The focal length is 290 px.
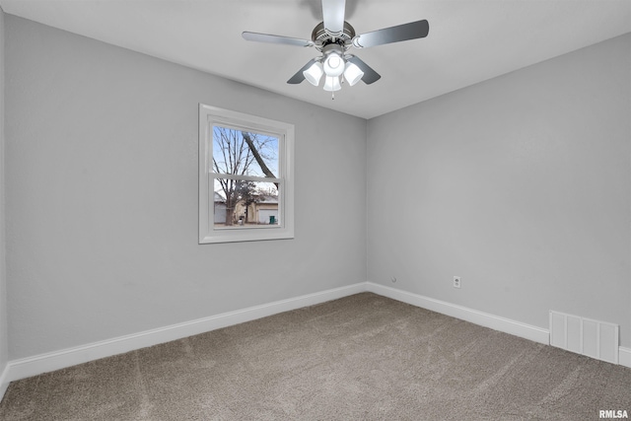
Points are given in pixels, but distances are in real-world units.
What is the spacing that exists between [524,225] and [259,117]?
279 centimetres

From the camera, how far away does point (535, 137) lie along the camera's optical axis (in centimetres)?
262

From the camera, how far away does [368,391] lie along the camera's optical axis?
188cm

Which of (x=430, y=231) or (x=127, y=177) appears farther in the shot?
(x=430, y=231)

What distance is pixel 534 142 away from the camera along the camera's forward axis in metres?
2.62

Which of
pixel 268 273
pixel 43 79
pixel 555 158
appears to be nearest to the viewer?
pixel 43 79

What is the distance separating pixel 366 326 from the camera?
9.62 feet

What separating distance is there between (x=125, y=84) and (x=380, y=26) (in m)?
2.05

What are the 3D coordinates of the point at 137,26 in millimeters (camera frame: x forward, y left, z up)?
(2113, 1281, 1327)

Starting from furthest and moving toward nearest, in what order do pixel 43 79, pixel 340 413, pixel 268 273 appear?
pixel 268 273 → pixel 43 79 → pixel 340 413

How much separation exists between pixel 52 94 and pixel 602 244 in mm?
4259

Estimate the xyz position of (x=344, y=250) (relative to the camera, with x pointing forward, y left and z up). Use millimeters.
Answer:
(3953, -392, -544)

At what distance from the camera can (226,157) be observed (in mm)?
3041

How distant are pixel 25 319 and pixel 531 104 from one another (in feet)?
14.3

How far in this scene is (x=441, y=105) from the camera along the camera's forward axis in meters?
3.33

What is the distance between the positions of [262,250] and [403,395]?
190 centimetres

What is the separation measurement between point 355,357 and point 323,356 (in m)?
0.25

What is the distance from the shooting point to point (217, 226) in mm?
2943

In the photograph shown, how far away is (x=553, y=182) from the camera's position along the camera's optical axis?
252 cm

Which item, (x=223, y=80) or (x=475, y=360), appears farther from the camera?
(x=223, y=80)

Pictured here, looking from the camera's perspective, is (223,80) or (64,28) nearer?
(64,28)

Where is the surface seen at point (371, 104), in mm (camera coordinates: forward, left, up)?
(3586, -680, 1300)

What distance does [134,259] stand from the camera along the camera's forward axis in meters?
2.43
